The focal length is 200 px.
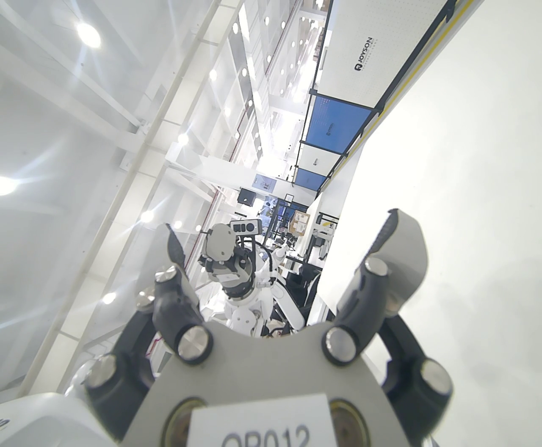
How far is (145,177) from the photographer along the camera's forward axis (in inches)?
232.42

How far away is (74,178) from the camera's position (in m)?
4.64

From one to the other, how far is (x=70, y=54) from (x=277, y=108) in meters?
6.54

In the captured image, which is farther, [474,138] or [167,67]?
[167,67]

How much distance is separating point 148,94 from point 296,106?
18.545ft

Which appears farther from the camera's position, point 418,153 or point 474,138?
point 418,153

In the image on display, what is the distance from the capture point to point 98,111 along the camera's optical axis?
4.72m

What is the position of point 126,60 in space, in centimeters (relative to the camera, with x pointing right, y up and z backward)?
(-394.6, 407.1, -503.1)

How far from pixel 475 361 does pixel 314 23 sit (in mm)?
11633

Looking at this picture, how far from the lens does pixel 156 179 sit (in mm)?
5874

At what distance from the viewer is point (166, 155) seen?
231.27 inches

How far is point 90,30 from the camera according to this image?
410.3 centimetres

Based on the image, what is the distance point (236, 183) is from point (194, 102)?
2990 mm

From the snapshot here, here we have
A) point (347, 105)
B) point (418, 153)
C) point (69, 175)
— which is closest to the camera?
point (418, 153)

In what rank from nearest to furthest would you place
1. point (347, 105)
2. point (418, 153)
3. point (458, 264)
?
point (458, 264)
point (418, 153)
point (347, 105)

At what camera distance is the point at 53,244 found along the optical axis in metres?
4.63

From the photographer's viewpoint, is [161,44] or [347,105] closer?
[347,105]

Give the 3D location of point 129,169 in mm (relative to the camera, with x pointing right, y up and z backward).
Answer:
(-4347, 1330, -5668)

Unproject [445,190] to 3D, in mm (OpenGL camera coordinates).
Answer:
(224, 29, -251)

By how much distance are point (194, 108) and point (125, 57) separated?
192.8cm

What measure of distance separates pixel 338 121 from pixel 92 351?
9613 millimetres

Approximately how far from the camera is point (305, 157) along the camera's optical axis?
467.3cm

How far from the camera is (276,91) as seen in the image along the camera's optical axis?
8.42m
